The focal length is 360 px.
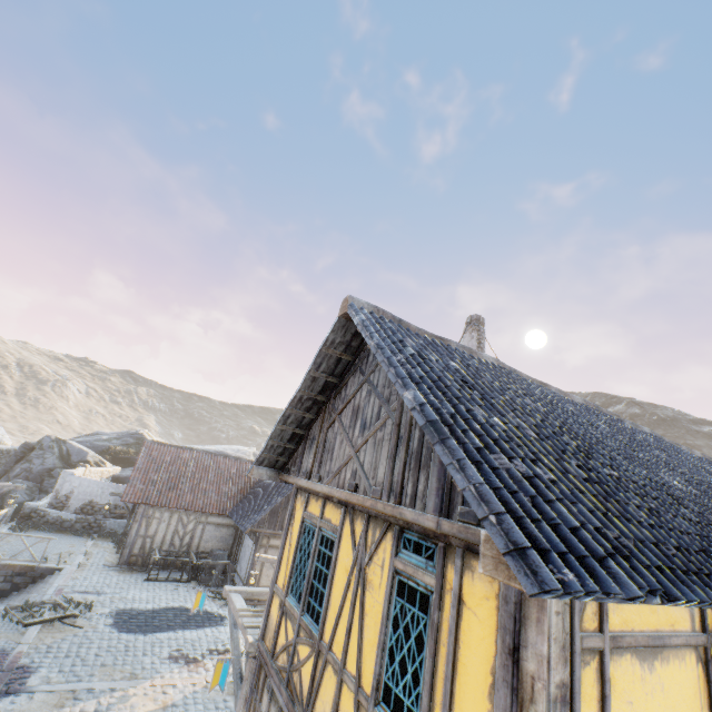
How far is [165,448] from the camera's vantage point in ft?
70.8

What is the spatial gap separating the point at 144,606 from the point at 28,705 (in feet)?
20.2

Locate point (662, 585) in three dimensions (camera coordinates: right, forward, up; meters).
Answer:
(2.10, 2.44, -1.57)

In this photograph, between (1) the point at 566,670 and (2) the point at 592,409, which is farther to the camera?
(2) the point at 592,409

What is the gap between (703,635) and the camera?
356 cm

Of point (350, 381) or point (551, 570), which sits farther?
point (350, 381)

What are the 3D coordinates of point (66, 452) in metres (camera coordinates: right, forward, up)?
(-24.94, 30.64, -8.28)

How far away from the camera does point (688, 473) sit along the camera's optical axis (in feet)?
21.9

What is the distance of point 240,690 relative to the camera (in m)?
6.82

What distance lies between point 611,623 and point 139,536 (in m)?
21.2

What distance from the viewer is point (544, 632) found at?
8.64 feet

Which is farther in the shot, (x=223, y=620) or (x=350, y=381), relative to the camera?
(x=223, y=620)

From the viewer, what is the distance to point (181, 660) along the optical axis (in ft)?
36.1

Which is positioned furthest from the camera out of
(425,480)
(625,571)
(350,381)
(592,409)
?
(592,409)

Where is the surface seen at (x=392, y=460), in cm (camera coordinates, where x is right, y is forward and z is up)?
(45, 441, -129)

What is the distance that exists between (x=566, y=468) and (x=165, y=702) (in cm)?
1176

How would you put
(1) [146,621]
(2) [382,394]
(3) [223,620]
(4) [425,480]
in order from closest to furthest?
1. (4) [425,480]
2. (2) [382,394]
3. (1) [146,621]
4. (3) [223,620]

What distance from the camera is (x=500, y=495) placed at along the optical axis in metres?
2.46

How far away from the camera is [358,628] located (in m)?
4.36

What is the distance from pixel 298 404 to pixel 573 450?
14.9 ft

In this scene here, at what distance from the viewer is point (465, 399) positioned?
410 cm

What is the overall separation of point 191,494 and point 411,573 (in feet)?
64.1

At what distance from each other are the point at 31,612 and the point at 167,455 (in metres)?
10.0
